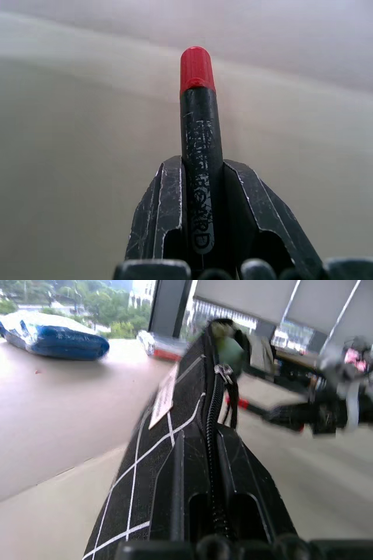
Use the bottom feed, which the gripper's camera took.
Euclidean the surface at (10, 536)–the grid pouch at (153, 464)	11 cm.
depth at the grid pouch at (153, 464)	12 cm.
the surface at (10, 536) observed depth	15 cm.
farther from viewpoint the surface at (21, 388) vs the surface at (300, 459)	The surface at (300, 459).
the surface at (34, 511) range from camera	16 cm.
